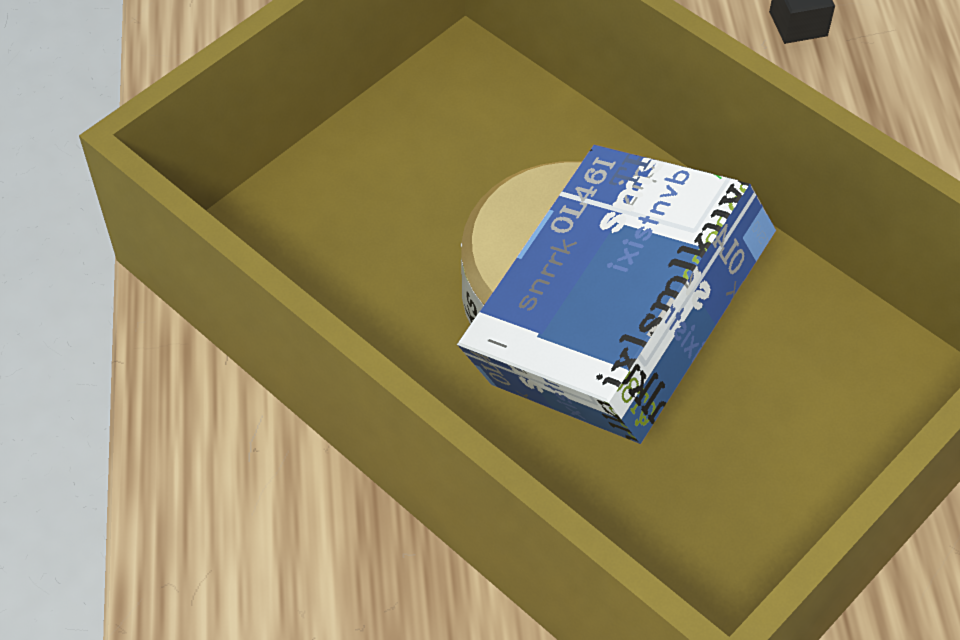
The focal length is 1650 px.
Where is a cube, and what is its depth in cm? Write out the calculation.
Position in the image: (802, 18)
Opposite edges: (774, 22), (830, 22)
Span in the image = 830 − 774 = 56 px
Physical span ≈ 2.4 cm
Depth = focal length × physical span / span in the image = 1650 × 2.4 / 56 = 70.7 cm
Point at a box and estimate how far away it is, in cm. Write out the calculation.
Position in the image: (619, 289)
Opposite edges: (542, 404), (691, 169)
Span in the image = √((691 − 542)² + (404 − 169)²) = 278 px
Physical span ≈ 9.5 cm
Depth = focal length × physical span / span in the image = 1650 × 9.5 / 278 = 56.4 cm
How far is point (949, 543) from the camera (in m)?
0.582
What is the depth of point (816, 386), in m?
0.617
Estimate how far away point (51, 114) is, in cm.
159.6
